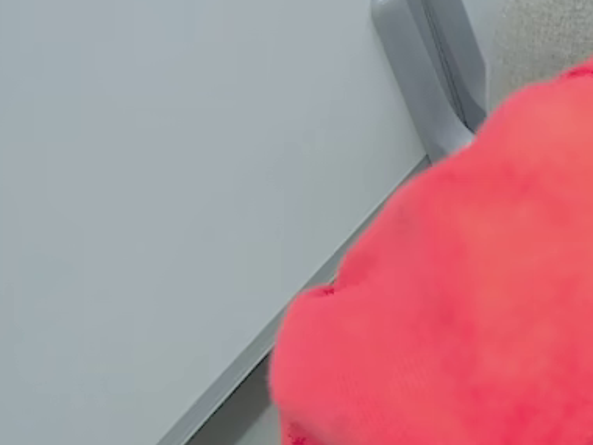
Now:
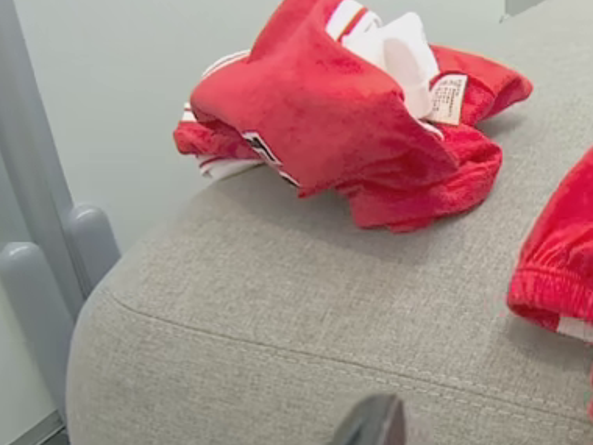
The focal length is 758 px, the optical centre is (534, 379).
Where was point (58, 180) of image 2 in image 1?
out of view
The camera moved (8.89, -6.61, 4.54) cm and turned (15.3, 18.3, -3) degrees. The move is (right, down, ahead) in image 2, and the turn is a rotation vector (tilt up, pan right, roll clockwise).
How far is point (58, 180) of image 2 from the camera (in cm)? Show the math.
Match in image 1: out of view, so can't triangulate
Depth by eye ≈ 62.3 cm
